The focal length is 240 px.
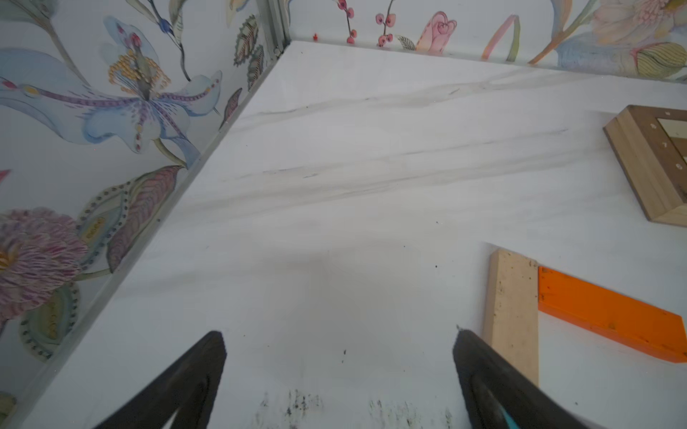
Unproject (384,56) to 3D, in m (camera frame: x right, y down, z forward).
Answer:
(0.068, -0.222, 0.374)

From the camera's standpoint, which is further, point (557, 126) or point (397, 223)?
point (557, 126)

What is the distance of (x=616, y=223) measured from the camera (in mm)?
218

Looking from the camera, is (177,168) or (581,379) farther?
(177,168)

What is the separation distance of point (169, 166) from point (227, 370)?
24.9 cm

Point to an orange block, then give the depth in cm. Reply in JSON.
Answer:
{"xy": [609, 315], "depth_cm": 16.8}

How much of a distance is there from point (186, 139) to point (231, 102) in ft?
0.334

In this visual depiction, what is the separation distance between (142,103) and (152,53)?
2.03 inches

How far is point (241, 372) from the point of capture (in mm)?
170

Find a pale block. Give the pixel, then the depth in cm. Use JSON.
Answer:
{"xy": [512, 305], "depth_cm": 17.3}

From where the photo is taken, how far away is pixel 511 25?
1.184 feet

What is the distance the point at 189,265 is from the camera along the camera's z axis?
8.35 inches

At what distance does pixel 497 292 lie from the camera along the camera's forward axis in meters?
0.178

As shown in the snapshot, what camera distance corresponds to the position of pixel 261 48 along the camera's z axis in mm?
430

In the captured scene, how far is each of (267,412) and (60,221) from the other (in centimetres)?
24.1

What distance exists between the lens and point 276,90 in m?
0.339

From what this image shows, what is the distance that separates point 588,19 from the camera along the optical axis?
33.6 centimetres

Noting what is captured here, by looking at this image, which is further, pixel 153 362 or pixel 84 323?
pixel 84 323

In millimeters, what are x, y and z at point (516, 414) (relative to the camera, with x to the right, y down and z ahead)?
(48, 52, 65)
